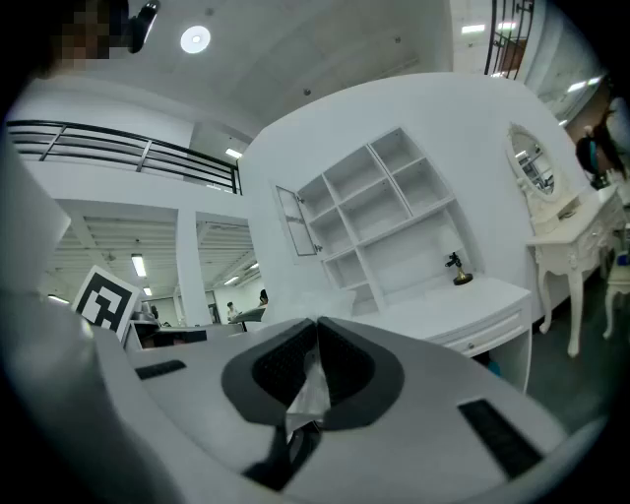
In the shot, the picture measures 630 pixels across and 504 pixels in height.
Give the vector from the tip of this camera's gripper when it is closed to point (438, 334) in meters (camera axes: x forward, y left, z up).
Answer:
(0.333, -0.485, -0.283)

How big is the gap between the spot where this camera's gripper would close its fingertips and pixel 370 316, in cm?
106.2

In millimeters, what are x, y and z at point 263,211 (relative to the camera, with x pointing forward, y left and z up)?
(2031, 762, 539)

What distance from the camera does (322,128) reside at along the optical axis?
1460 mm

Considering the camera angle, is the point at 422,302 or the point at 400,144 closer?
the point at 422,302

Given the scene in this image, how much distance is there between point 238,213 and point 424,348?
2561mm

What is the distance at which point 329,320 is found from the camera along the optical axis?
0.326 feet

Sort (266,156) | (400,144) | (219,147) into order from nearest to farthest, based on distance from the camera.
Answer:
(400,144) → (266,156) → (219,147)

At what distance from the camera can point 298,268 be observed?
163.9 cm

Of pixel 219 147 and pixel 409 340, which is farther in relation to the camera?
pixel 219 147

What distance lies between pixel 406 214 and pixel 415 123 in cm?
87.7

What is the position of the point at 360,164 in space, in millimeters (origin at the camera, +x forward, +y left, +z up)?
(1159, -382, 724)

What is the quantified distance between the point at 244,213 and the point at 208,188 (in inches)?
27.01

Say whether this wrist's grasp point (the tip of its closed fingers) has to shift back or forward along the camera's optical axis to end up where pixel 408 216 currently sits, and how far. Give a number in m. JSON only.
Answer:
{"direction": "forward", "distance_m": 0.731}

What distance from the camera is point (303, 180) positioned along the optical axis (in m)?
1.601

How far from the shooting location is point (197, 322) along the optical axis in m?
1.188

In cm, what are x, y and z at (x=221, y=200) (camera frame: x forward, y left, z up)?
(199.6, 144.5, 74.0)

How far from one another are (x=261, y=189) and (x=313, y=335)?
7.688ft

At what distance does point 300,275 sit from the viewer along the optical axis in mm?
1624

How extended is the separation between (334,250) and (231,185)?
2464mm

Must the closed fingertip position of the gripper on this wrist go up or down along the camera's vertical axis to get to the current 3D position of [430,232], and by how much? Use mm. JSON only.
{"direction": "up", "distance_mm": 172}

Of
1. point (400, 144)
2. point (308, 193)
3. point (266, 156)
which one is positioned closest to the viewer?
point (400, 144)

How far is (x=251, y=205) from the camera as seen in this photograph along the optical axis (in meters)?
2.213

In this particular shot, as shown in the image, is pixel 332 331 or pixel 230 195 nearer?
pixel 332 331

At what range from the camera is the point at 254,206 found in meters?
2.167

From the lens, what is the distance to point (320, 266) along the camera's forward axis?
148.1cm

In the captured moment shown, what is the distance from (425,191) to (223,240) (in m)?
3.710
